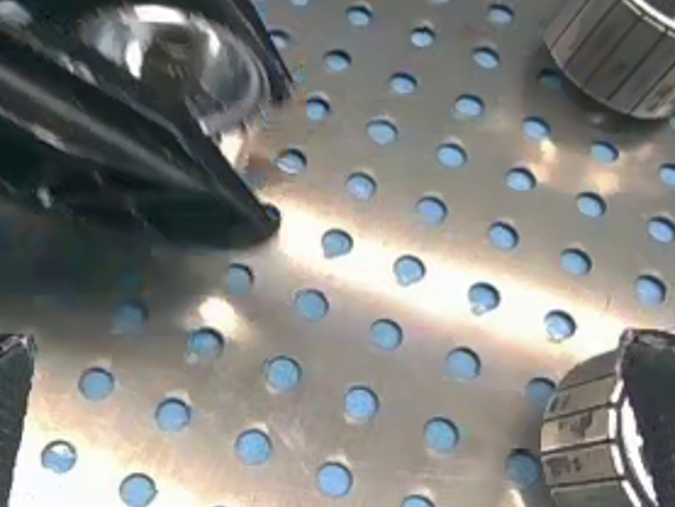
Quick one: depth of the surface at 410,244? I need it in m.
Depth: 0.203 meters.
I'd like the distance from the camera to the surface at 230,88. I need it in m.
0.186 meters from the camera.
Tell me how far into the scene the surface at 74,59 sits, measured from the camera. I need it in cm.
Maybe 14.5 centimeters.
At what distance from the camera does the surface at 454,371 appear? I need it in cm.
The camera is 19.2 centimeters from the surface at 454,371.
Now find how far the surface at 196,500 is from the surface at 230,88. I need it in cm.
It's about 7.8 centimeters.
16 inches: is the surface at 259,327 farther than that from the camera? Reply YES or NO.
NO
